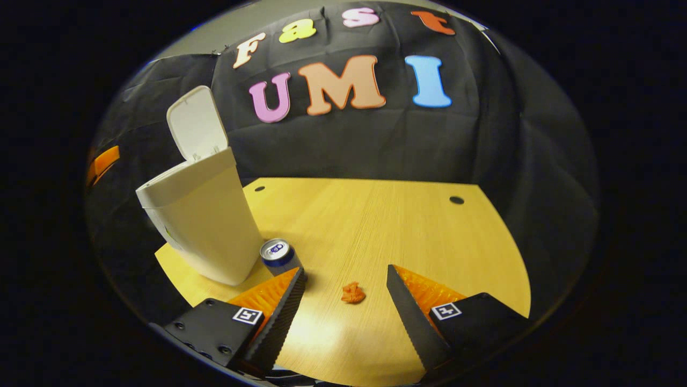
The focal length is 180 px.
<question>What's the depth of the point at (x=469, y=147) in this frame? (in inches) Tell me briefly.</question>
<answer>20.4 inches or so.</answer>
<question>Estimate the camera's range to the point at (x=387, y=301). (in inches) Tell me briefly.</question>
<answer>Depth: 8.9 inches.</answer>
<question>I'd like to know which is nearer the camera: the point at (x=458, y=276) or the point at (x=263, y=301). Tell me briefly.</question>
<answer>Pretty sure it's the point at (x=263, y=301).</answer>
